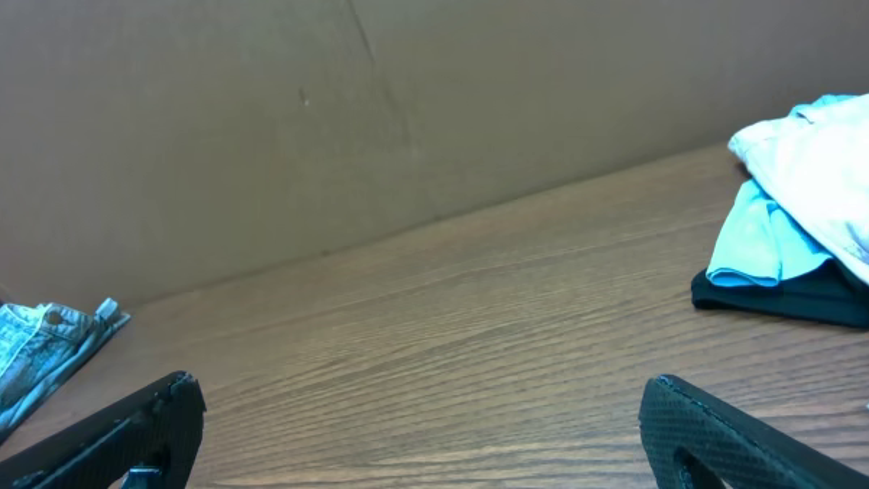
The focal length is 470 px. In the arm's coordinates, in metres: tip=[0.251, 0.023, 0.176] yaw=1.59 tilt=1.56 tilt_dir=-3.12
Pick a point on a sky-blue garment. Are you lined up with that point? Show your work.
Sky-blue garment: pixel (765, 243)
Spot straight below the gripper: below the image
Gap right in the image ≈ 0.199 m
Gap up in the image ≈ 0.223 m
Image right, in the arm's axes = (cos(yaw), sin(yaw)) = (cos(1.59), sin(1.59)) = (-0.019, 1.000)
Image up, in the arm's axes = (-sin(yaw), cos(yaw)) = (-1.000, -0.019)
Move = gap right × image right + gap up × image up = 0.199 × (-0.019, 1.000) + 0.223 × (-1.000, -0.019) = (-0.227, 0.195) m
Target = tip + move = (0.251, 0.023) + (-0.227, 0.195) = (0.024, 0.218) m
Distance to move = √((-0.227)² + 0.195²) = 0.299 m
Lined up (within 0.02 m)? 0.299 ≥ 0.02, so no
